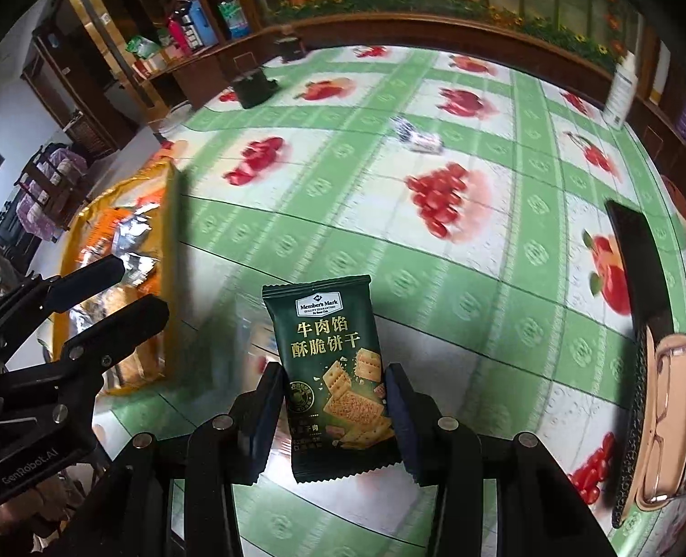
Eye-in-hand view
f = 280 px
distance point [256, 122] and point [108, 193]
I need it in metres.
0.24 m
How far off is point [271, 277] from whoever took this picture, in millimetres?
219 mm
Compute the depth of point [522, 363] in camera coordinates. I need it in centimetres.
16 cm
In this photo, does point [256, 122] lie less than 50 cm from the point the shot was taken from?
Yep
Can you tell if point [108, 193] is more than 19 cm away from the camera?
Yep
